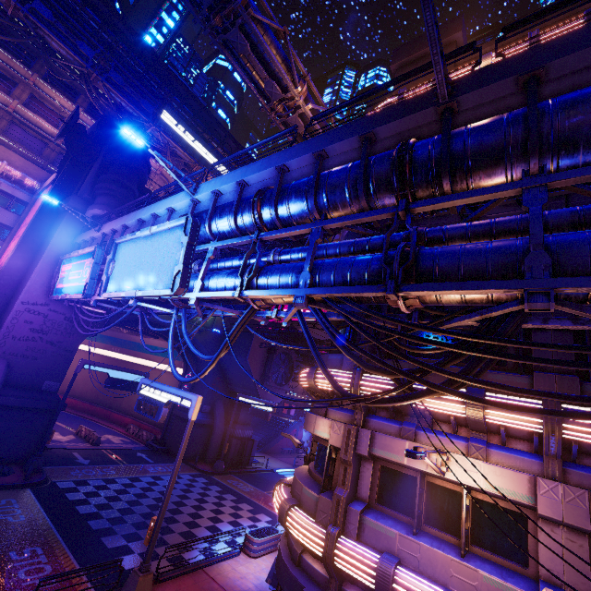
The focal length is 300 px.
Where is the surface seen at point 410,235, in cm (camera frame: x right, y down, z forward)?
(305, -158, 784)

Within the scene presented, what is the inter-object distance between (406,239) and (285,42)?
14.6 metres

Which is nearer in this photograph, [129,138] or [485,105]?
[485,105]

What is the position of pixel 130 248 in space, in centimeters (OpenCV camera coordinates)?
(-785, -222, 1407)

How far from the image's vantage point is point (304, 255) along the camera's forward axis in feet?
33.0

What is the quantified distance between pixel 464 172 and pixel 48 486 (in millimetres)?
26219

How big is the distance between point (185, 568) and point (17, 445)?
15214mm

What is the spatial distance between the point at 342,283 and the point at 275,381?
2645cm

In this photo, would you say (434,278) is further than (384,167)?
No

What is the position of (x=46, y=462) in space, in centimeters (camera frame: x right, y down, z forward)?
(-1798, 1204, 2134)

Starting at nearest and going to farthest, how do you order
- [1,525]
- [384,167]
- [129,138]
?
1. [384,167]
2. [1,525]
3. [129,138]

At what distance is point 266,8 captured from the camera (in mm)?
14695

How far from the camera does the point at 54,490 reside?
1761 cm

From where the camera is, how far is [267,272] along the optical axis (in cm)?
960

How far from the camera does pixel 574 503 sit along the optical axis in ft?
21.2

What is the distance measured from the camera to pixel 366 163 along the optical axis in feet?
25.5

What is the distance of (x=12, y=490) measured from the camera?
16469 mm

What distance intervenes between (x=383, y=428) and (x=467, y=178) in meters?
7.67

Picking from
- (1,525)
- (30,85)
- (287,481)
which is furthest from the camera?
(30,85)

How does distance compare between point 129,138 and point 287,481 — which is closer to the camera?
point 287,481

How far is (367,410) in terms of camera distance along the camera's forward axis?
1023cm

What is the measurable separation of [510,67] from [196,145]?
50.0 meters

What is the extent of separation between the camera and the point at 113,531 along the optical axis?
49.2ft
